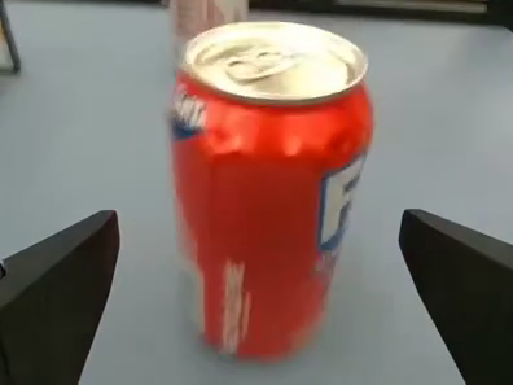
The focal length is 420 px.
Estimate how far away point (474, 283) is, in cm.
7.9
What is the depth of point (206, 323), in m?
0.162
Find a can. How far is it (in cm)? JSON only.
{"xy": [270, 178], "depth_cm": 11.5}
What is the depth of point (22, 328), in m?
0.064
